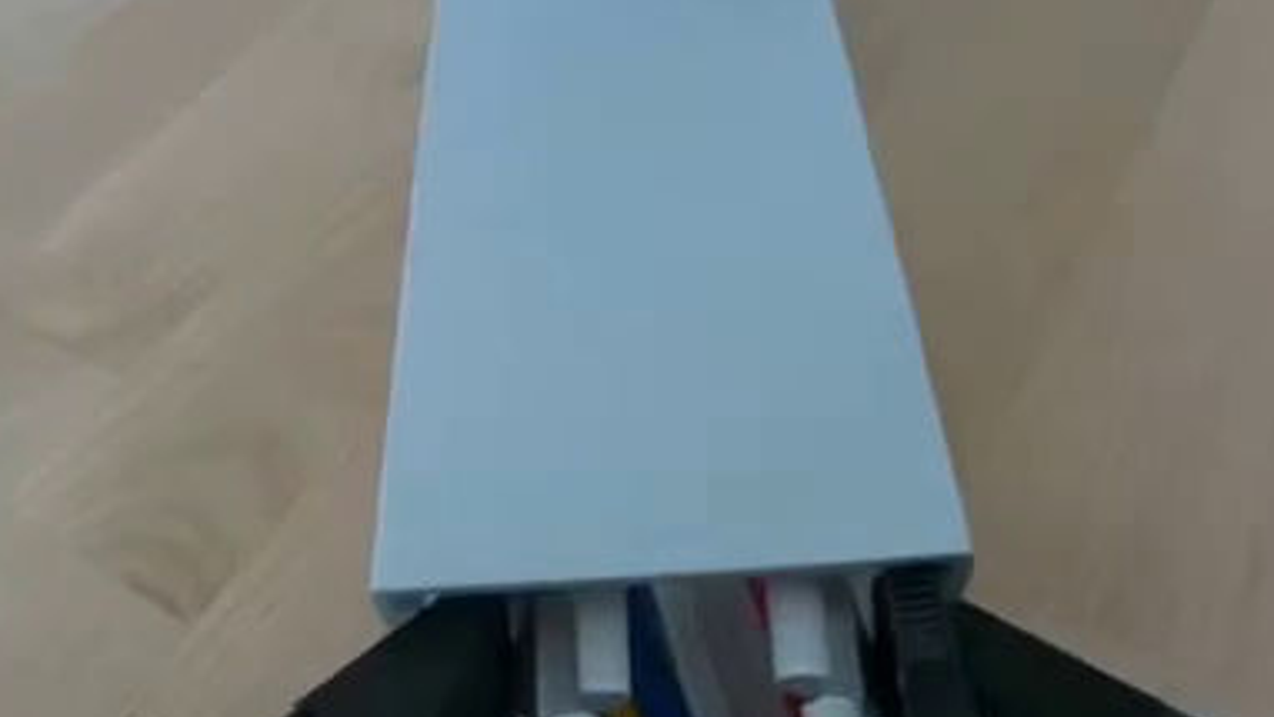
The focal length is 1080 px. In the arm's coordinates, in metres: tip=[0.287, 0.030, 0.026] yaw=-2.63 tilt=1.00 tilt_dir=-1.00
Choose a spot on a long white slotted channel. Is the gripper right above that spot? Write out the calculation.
Long white slotted channel: pixel (668, 228)
Going straight down, the gripper lands at: (708, 628)
Gap right in the picture: about -0.003 m
Gap up in the picture: about 0.040 m
Picture right, in the arm's axes = (cos(yaw), sin(yaw)) = (cos(-2.63), sin(-2.63)) = (-0.872, -0.490)
Picture up, in the arm's axes = (-sin(yaw), cos(yaw)) = (0.490, -0.872)
Move = gap right * picture right + gap up * picture up = -0.003 * (-0.872, -0.490) + 0.040 * (0.490, -0.872) = (0.022, -0.033) m
New position = tip + move = (0.287, 0.030) + (0.022, -0.033) = (0.309, -0.003) m
Distance to move = sqrt(0.022^2 + (-0.033)^2) = 0.040 m
Lined up (within 0.02 m)? 0.040 >= 0.02, so no
